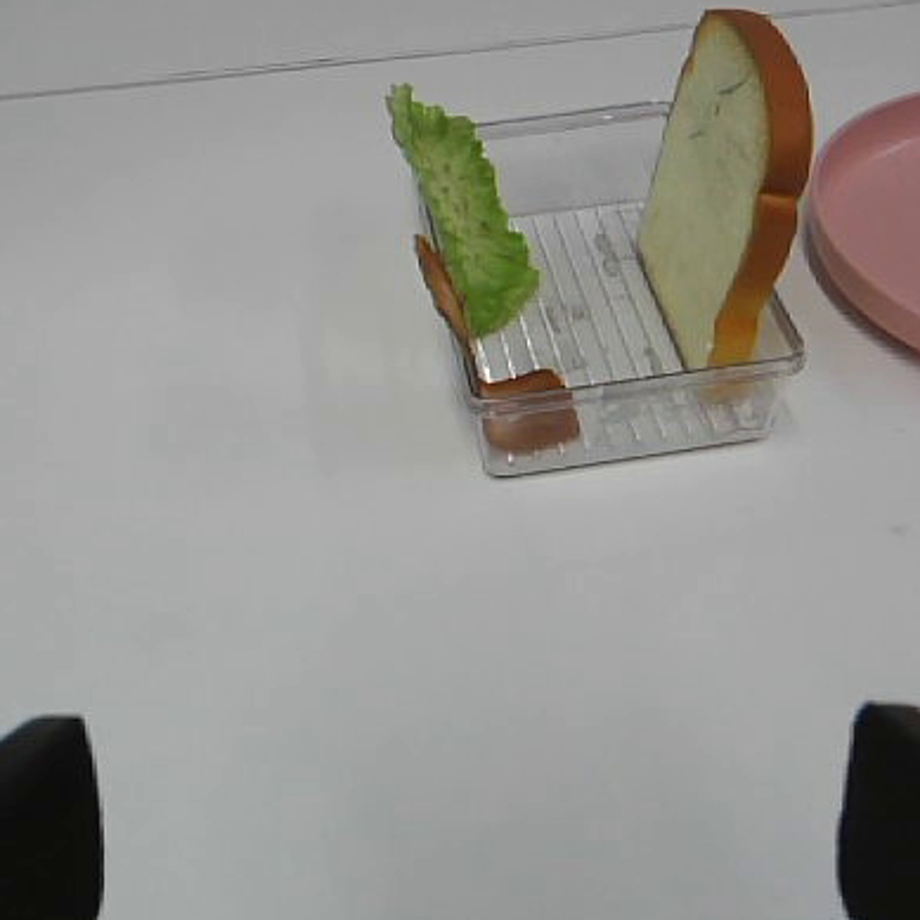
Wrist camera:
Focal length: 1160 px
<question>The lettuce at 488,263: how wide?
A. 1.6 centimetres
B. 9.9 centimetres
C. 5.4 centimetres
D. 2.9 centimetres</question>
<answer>D. 2.9 centimetres</answer>
